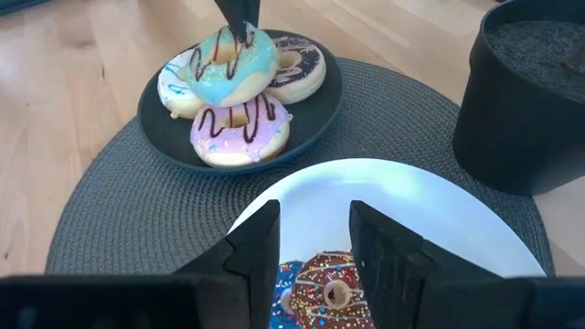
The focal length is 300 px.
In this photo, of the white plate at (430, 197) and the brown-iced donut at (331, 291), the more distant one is the white plate.
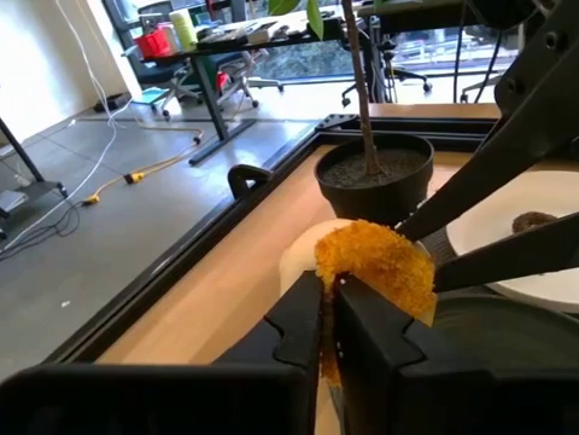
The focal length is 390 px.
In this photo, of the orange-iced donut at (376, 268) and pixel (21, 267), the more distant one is pixel (21, 267).
